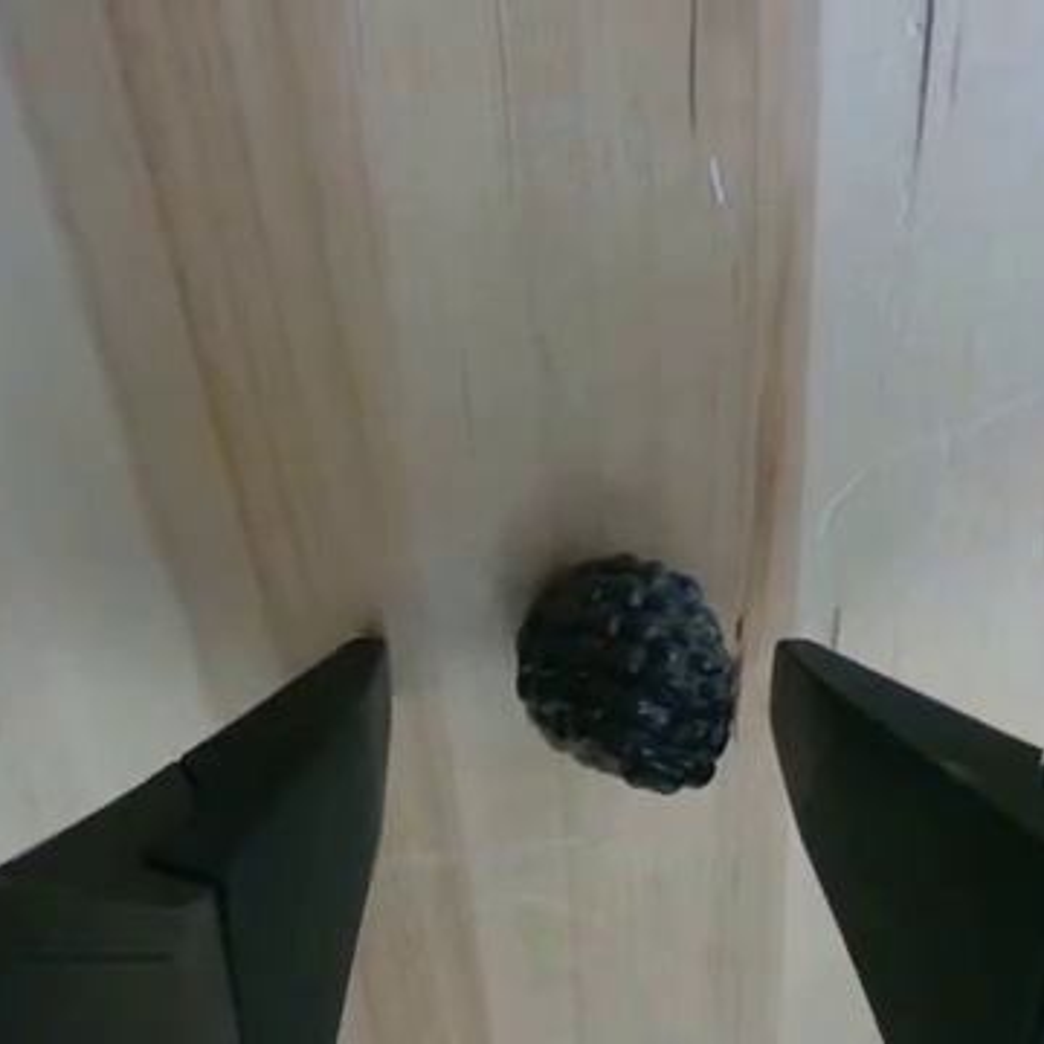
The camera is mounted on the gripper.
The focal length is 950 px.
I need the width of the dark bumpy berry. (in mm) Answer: 24
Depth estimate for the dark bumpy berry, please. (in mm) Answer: 94
